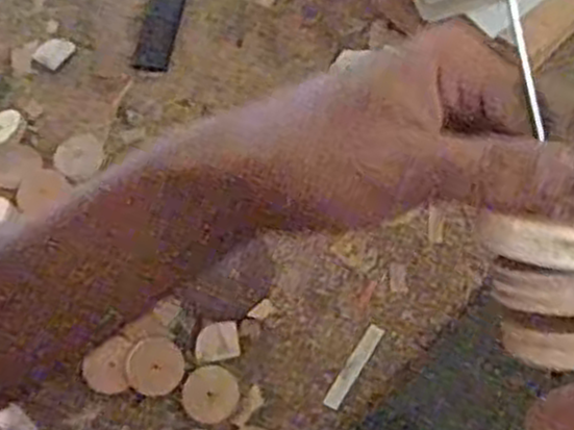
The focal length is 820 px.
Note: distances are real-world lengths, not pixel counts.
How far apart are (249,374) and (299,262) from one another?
116 mm

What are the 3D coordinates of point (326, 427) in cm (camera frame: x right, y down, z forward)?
(3.7, 19.3, 75.7)

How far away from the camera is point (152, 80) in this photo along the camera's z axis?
3.069ft

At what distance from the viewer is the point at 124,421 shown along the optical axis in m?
0.777

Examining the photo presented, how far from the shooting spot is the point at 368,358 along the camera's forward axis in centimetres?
76.9

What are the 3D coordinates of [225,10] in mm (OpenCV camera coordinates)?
(-70, -237, 954)

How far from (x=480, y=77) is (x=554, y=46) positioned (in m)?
0.634

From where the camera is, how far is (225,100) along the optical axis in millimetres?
909

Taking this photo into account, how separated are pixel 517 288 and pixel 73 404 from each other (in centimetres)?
61.8

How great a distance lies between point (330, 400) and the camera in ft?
2.510

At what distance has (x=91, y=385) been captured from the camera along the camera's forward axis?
0.785 meters

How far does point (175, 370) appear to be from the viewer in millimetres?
790

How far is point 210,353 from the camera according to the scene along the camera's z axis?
0.792 meters

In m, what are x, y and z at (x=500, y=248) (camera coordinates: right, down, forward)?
(0.064, 0.010, 0.244)

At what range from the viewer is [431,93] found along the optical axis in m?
0.264
